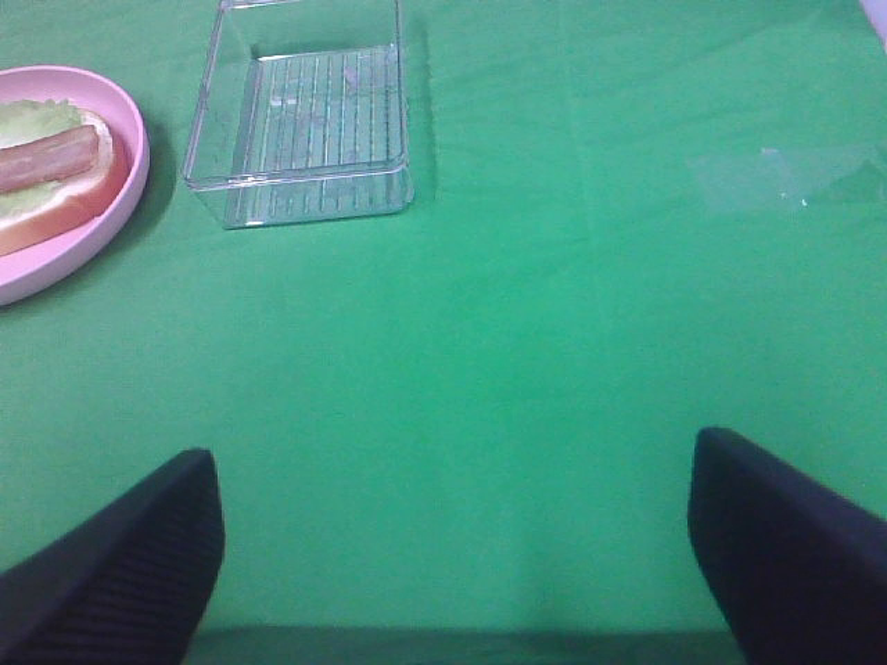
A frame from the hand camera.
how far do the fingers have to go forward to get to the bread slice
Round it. approx. 0.34 m
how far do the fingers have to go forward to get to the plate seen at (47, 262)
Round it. approx. 0.29 m
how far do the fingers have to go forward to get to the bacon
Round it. approx. 0.36 m
